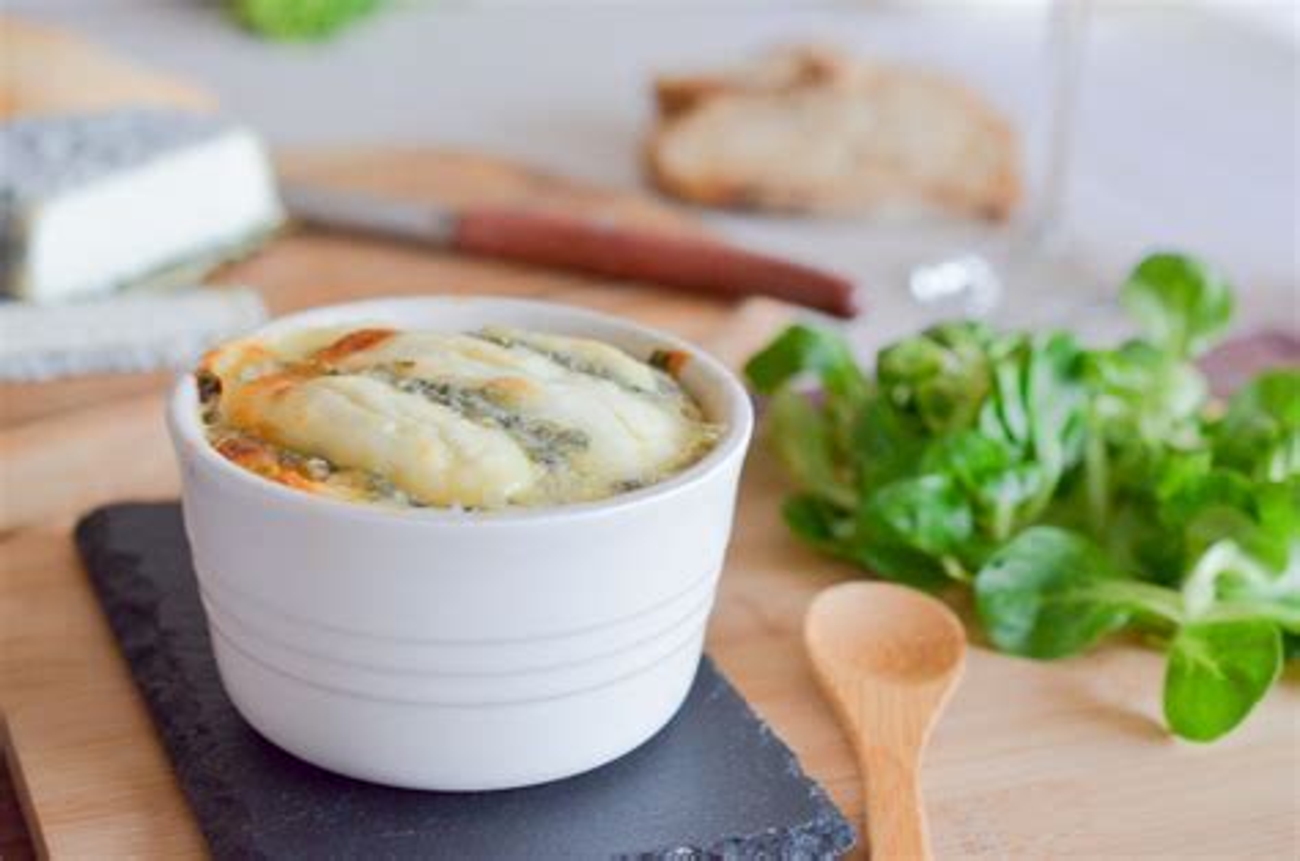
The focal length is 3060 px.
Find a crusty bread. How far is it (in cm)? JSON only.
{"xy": [835, 143], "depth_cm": 100.6}
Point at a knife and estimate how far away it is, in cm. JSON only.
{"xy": [577, 245], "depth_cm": 76.4}
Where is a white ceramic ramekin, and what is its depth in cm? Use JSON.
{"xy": [462, 596], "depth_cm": 47.4}
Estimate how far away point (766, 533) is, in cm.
61.9
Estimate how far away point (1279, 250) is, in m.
0.99
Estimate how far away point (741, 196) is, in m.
1.00
